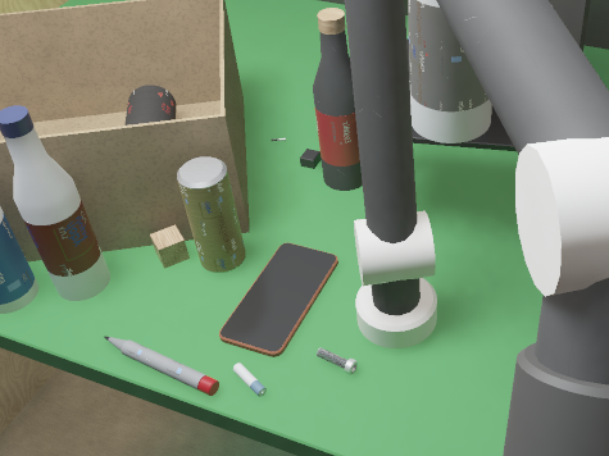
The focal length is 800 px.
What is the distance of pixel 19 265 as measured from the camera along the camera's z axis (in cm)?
90.8

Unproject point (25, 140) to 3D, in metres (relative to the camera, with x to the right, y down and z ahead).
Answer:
(-0.266, -0.084, 0.803)

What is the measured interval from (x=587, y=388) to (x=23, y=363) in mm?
1494

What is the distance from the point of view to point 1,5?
4.543ft

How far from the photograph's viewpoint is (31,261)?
3.238 ft

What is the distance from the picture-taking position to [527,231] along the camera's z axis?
1.139 feet

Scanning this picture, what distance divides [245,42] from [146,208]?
18.95 inches

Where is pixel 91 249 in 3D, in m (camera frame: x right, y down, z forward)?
(-0.230, 0.023, 0.902)

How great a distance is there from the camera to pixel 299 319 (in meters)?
0.86

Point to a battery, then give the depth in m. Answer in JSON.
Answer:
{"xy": [249, 379], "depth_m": 0.806}

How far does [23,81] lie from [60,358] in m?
0.46

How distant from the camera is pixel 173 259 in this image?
950 mm

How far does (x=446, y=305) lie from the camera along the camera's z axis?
0.86 metres

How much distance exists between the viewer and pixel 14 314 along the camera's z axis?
0.93m

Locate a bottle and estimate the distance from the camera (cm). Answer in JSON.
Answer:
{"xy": [53, 211], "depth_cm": 84.5}

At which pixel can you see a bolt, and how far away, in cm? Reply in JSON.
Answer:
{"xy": [339, 360], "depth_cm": 80.8}
